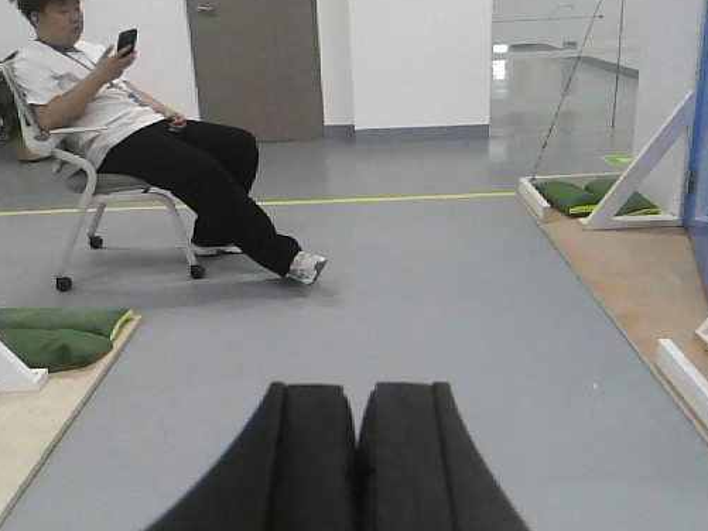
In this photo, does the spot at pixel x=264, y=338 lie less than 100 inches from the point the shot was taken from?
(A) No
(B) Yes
B
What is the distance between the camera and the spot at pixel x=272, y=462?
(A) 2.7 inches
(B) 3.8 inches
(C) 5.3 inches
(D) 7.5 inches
B
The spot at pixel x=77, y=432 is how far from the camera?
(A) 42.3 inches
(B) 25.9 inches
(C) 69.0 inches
C
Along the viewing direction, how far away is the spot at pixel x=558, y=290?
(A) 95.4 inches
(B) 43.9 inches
A
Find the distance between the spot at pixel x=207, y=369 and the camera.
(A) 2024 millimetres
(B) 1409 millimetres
A
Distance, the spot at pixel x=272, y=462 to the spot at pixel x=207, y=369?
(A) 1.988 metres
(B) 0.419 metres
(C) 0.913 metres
A
